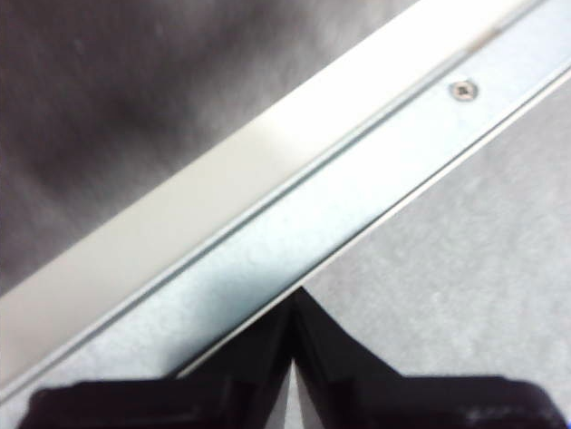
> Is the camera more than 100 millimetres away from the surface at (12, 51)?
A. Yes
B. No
A
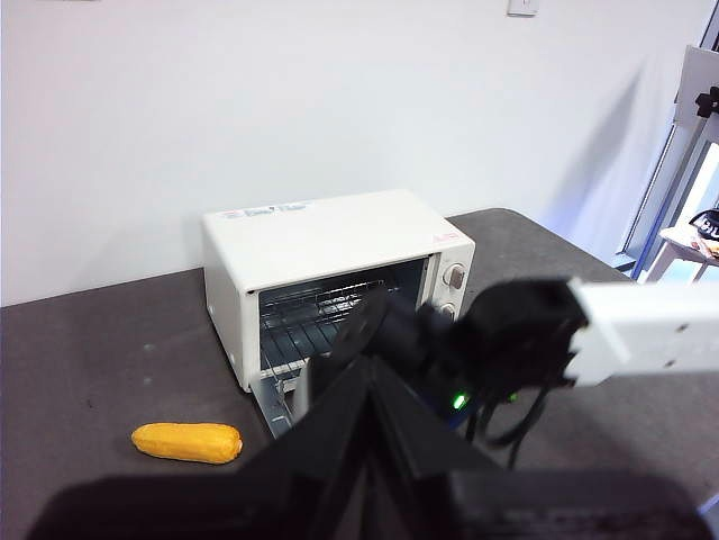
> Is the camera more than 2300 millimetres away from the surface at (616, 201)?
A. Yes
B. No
B
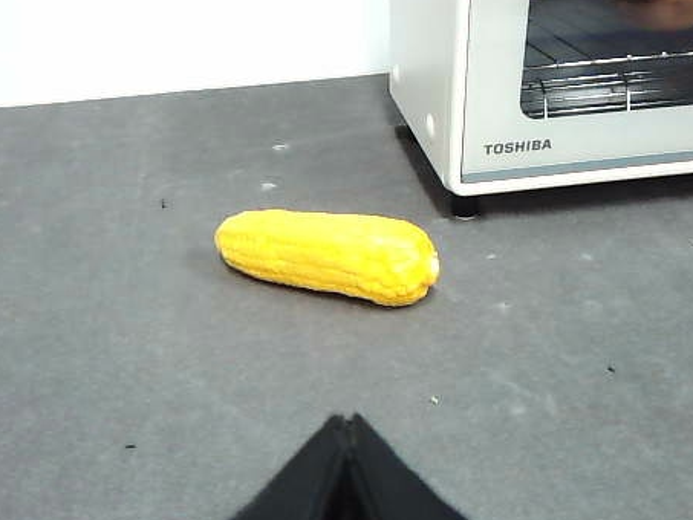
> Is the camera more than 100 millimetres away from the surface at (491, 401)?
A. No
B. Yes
B
